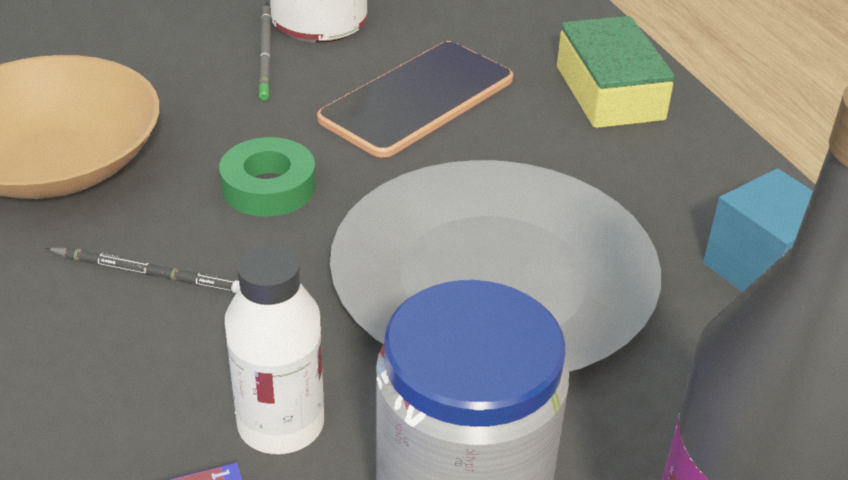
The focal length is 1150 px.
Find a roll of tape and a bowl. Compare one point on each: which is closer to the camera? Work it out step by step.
Roll of tape: at (272, 190), depth: about 75.9 cm
Bowl: at (69, 123), depth: about 83.6 cm
Comparison: 75.9 < 83.6
Closer to the camera: roll of tape
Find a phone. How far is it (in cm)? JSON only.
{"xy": [414, 98], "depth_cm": 86.7}
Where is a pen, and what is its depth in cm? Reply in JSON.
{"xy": [148, 269], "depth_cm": 71.5}
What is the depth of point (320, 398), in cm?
61.3
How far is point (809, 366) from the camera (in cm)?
37.9
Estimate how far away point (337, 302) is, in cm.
70.6
